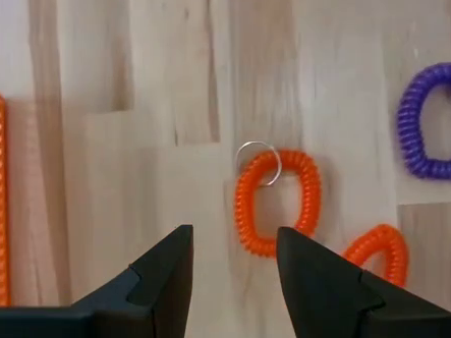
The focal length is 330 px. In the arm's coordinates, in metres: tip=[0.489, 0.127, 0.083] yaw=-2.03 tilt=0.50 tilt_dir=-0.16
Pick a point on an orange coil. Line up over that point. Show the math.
Orange coil: pixel (277, 202)
Going straight down, the gripper lands at: (250, 238)
Error right in the image ≈ 0.014 m
Error up in the image ≈ 0.018 m
Image right, in the arm's axes = (cos(yaw), sin(yaw)) = (cos(-2.03), sin(-2.03)) = (-0.443, -0.896)
Image up, in the arm's axes = (-sin(yaw), cos(yaw)) = (0.896, -0.443)
Move = error right × image right + error up × image up = 0.014 × (-0.443, -0.896) + 0.018 × (0.896, -0.443) = (0.010, -0.021) m
Target = tip + move = (0.489, 0.127) + (0.010, -0.021) = (0.499, 0.106) m
Length of the move = √(0.010² + (-0.021)²) = 0.023 m
Lined up to begin with (within 0.02 m)? 0.023 ≥ 0.02, so no
